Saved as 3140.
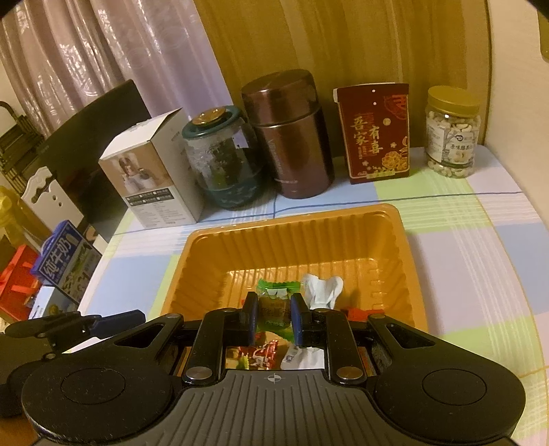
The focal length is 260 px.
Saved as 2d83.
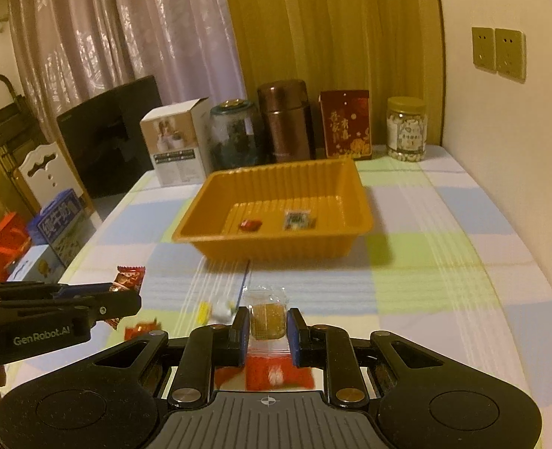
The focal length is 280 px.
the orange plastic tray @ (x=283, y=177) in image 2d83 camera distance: 0.502 m
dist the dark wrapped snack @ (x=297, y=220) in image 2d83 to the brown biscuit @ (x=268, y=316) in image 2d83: 0.302 m
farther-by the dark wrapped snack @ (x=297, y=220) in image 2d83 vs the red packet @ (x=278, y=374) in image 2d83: 0.191 m
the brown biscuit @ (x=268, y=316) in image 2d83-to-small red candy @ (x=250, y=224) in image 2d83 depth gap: 0.325 m
